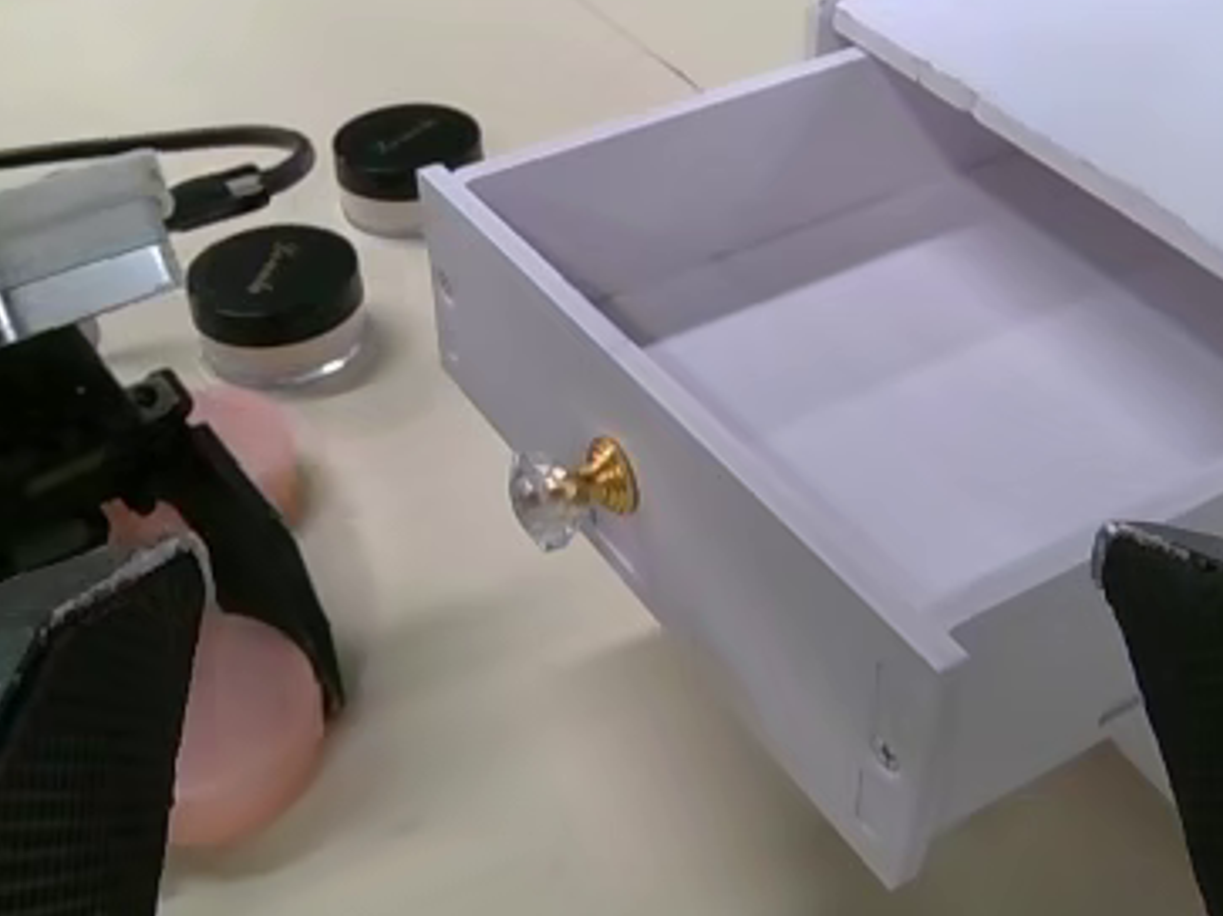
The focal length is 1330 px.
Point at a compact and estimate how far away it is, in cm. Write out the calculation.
Position in the image: (274, 294)
Edge pixels: (196, 322), (361, 289)
Span in pixels = sqrt((361 - 196)^2 + (322 - 289)^2) = 168 px
Real span ≈ 4.9 cm
Depth = focal length * real span / span in pixels = 1330 * 4.9 / 168 = 38.8 cm
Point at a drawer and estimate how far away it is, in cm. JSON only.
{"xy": [881, 362], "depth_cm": 25.9}
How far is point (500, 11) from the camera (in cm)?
60.5
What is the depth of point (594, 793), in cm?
27.7
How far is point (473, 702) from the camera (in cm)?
29.7
